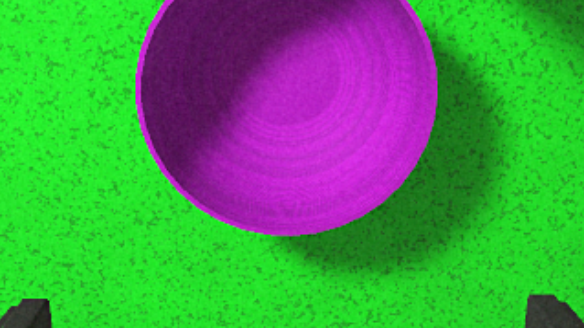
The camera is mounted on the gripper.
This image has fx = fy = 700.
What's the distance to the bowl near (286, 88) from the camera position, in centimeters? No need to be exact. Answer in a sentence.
Along the camera's viewing axis, the bowl near (286, 88) is 42 cm out.
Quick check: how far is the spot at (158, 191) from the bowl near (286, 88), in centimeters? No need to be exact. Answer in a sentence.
The Euclidean distance from the spot at (158, 191) to the bowl near (286, 88) measures 11 cm.
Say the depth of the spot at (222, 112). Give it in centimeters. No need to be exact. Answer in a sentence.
Seen from the camera, the spot at (222, 112) lies at a depth of 42 cm.
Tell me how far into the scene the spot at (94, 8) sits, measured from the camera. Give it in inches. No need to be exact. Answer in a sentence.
In this image, the depth of the spot at (94, 8) is roughly 16 in.
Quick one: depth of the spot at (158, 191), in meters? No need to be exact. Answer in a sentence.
The camera is separated from the spot at (158, 191) by 0.44 m.
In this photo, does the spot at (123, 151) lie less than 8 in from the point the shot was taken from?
No.
